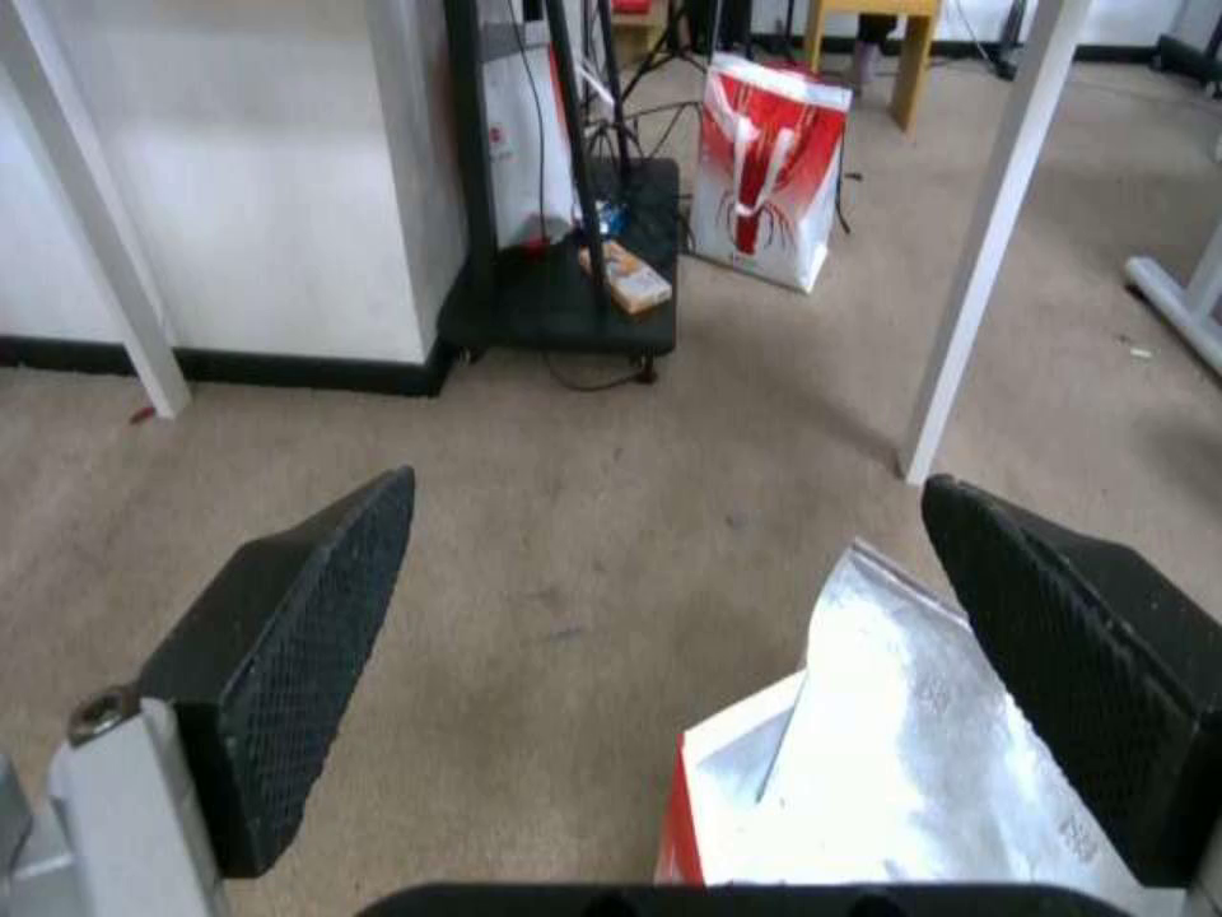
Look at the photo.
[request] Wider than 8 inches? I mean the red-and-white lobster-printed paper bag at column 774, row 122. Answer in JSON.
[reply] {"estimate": true}
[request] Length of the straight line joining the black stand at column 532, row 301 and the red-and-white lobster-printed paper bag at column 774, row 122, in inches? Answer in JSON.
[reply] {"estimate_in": 21.5}
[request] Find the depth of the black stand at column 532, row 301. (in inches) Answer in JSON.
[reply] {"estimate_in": 44.9}
